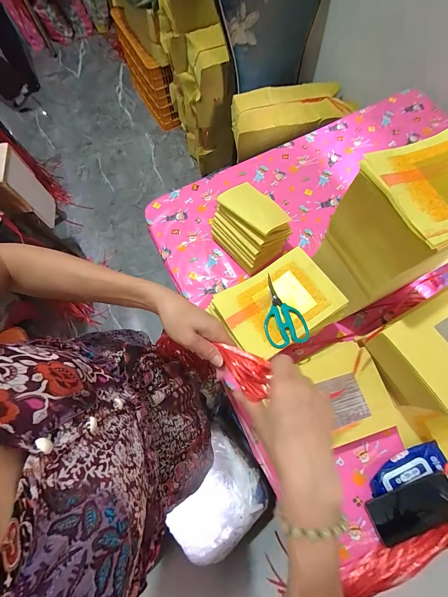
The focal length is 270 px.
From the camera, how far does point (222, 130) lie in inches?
54.39

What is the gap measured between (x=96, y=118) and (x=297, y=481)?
2.385 metres

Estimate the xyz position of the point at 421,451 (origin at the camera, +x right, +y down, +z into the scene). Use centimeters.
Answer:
(40.3, 31.4, 54.3)

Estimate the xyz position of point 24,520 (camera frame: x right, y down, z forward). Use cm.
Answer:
(-11.6, 12.9, 15.4)

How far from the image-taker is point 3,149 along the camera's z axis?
3.424 ft

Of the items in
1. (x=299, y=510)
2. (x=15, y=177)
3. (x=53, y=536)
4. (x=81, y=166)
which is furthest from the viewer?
(x=81, y=166)

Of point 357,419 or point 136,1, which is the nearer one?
point 357,419

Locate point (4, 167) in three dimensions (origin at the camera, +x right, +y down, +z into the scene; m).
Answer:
(-0.903, -0.542, 1.095)

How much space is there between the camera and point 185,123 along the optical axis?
5.278 feet

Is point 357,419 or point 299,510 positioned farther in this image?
point 357,419

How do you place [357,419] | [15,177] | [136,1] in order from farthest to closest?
[136,1]
[15,177]
[357,419]

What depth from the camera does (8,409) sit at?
7.26 inches

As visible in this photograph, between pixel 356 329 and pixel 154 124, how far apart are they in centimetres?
186.6

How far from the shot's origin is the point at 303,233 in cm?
73.1

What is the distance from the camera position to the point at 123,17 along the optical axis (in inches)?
60.69

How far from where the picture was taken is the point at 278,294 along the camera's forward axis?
54.8 centimetres

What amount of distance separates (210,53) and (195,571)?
6.223 ft

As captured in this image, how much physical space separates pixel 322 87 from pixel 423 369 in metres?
1.130

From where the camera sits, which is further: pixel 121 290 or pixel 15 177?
pixel 15 177

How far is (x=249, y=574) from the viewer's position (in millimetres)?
727

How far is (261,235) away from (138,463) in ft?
1.552

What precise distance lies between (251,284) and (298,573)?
428 millimetres

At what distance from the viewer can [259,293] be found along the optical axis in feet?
1.821
